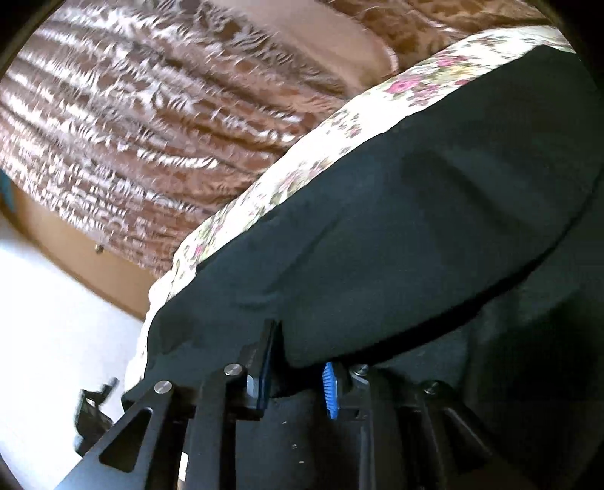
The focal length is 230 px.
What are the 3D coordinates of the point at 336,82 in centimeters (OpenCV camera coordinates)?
(8.0, -36.9, 36.4)

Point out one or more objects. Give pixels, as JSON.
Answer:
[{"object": "wooden baseboard", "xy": [75, 245]}, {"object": "pants", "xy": [396, 233]}]

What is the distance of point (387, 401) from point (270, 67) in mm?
496

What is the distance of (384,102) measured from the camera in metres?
0.255

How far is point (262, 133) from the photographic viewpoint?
1.532 feet

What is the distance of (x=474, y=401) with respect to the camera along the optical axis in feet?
0.197

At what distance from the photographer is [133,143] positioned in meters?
0.419

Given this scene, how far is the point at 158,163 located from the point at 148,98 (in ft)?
0.580

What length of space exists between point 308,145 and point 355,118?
0.102 m

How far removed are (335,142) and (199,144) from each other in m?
0.350

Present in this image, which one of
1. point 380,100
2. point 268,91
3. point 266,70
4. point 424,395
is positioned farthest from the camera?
point 268,91

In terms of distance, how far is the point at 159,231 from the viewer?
705 mm

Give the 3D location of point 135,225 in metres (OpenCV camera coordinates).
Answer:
(-0.565, -0.129, 0.659)

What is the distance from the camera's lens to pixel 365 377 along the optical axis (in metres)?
0.074

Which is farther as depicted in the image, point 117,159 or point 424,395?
point 117,159

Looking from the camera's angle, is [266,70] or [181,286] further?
[181,286]

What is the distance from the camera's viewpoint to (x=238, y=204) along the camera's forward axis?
50.9 centimetres

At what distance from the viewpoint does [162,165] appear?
480mm
